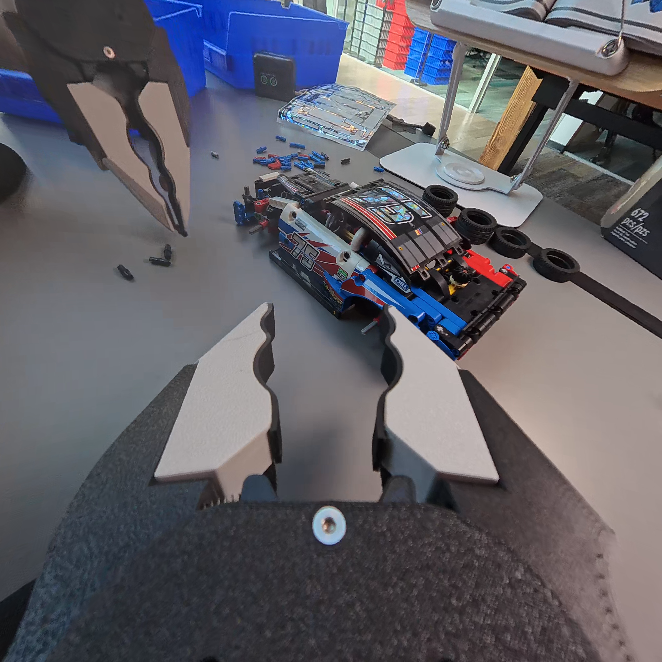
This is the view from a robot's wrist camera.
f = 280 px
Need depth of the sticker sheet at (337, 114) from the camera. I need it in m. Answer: ~0.485 metres
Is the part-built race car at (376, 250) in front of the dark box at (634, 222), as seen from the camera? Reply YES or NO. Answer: YES
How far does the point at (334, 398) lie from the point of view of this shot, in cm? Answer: ~18.9 centimetres
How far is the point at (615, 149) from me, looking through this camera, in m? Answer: ~2.891 metres
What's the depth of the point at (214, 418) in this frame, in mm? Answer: ~74 millimetres
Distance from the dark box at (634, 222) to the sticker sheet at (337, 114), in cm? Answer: ~46.2 centimetres
